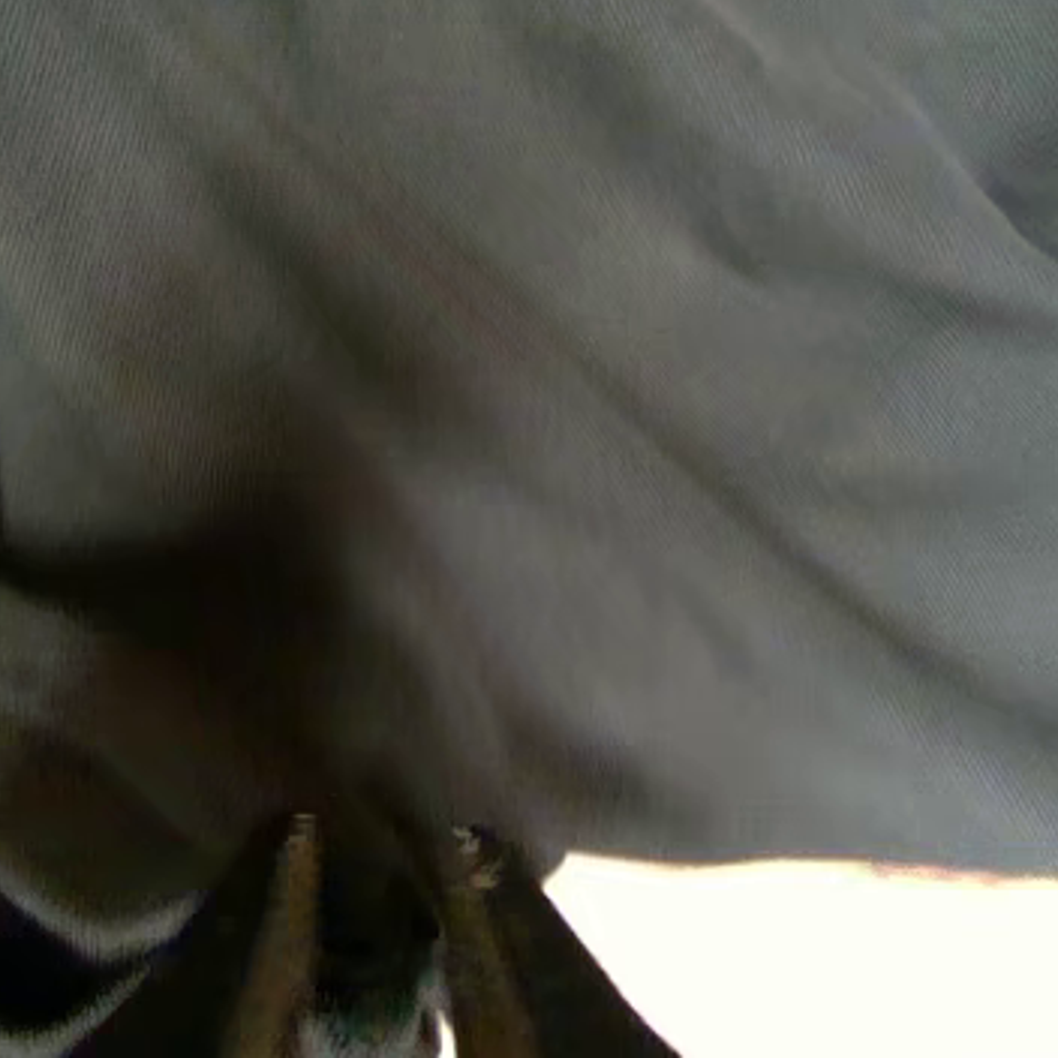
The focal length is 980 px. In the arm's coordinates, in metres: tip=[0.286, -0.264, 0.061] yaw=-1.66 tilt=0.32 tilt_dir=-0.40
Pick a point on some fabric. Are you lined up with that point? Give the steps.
Fabric: pixel (569, 410)
Where the gripper would land: (348, 687)
Offset right in the image ≈ 0.033 m
Offset up in the image ≈ 0.041 m
Image right, in the arm's axes = (cos(yaw), sin(yaw)) = (cos(-1.66), sin(-1.66)) = (-0.089, -0.996)
Image up, in the arm's axes = (-sin(yaw), cos(yaw)) = (0.996, -0.089)
Move = offset right × image right + offset up × image up = 0.033 × (-0.089, -0.996) + 0.041 × (0.996, -0.089) = (0.038, -0.037) m
New position = tip + move = (0.286, -0.264) + (0.038, -0.037) = (0.324, -0.301) m
Length of the move = √(0.038² + (-0.037)²) = 0.053 m
Lined up (within 0.02 m)? 0.053 ≥ 0.02, so no
